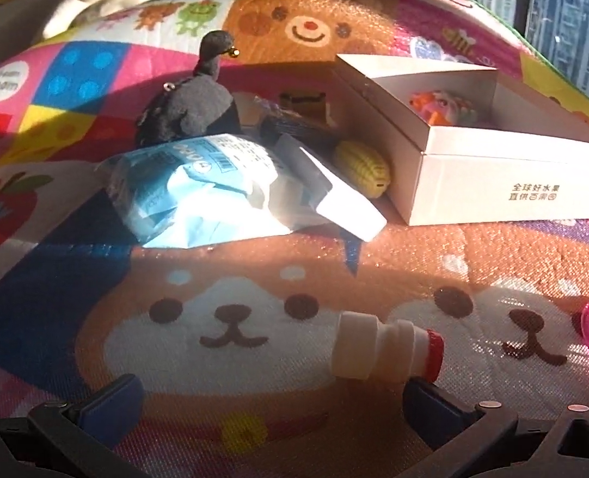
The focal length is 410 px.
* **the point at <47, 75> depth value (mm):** 394
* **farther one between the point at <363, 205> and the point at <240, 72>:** point at <240, 72>
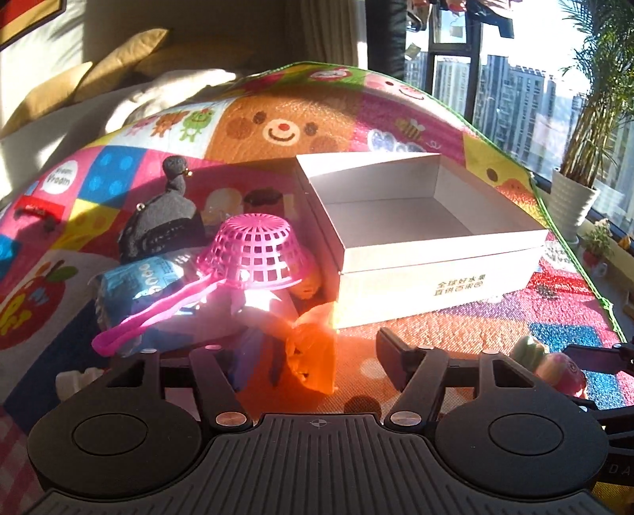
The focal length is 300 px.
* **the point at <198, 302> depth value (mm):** 172
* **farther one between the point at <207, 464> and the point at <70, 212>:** point at <70, 212>
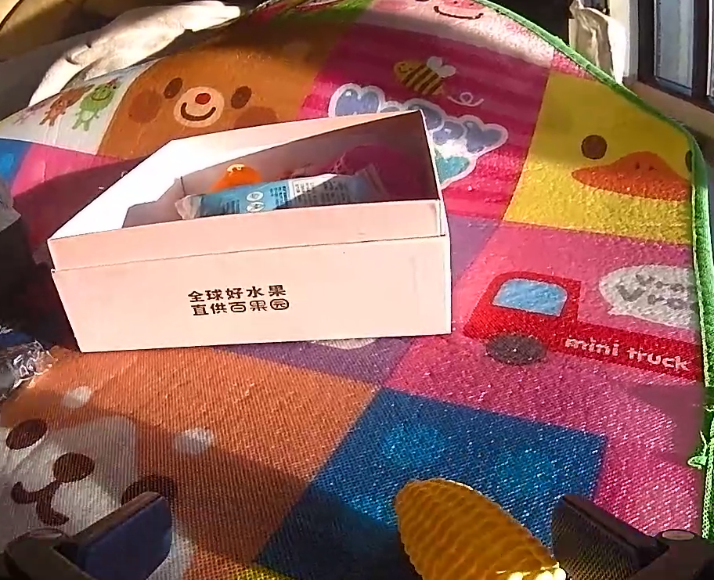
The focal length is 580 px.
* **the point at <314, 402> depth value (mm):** 242
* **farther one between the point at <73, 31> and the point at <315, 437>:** point at <73, 31>
